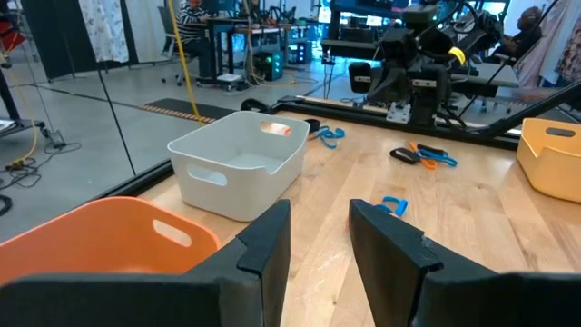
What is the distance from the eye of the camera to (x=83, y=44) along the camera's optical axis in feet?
14.435

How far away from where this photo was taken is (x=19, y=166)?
214.9 centimetres

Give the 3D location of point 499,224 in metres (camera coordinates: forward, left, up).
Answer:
(0.395, -0.281, -0.079)

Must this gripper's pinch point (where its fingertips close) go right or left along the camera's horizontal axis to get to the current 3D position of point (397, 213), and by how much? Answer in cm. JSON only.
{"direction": "right", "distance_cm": 12.8}

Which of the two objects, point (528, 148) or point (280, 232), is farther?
point (528, 148)

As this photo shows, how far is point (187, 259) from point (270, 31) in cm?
531.8

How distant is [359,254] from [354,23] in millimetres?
1405

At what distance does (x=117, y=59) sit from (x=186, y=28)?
167.1 centimetres

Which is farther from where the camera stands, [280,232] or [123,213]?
[123,213]

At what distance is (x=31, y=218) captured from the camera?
5.437 ft

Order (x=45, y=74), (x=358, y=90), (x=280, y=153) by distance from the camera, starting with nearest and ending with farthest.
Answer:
(x=280, y=153) → (x=358, y=90) → (x=45, y=74)

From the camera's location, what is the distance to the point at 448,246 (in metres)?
0.351

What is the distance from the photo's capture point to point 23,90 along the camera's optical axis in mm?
3529

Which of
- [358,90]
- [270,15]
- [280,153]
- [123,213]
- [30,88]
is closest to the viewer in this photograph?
[123,213]

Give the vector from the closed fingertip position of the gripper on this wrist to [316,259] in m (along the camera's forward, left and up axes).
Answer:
(0.213, -0.016, -0.083)

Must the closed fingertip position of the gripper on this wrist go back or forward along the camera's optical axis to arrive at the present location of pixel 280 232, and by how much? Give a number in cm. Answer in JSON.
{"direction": "back", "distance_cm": 3.1}

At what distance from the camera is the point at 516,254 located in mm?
344

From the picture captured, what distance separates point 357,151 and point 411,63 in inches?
7.51

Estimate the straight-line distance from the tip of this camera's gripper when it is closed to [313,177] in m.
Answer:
0.377

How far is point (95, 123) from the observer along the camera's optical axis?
297.2 centimetres

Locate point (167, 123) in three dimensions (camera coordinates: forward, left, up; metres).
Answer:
(3.084, 1.318, 0.456)

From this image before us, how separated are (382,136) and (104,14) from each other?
17.931 feet

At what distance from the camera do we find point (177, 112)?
132.48 inches

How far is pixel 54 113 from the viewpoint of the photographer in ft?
10.452

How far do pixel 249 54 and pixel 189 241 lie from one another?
4724 millimetres

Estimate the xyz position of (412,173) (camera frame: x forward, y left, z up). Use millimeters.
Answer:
(514, -209, -13)

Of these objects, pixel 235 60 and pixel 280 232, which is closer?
pixel 280 232
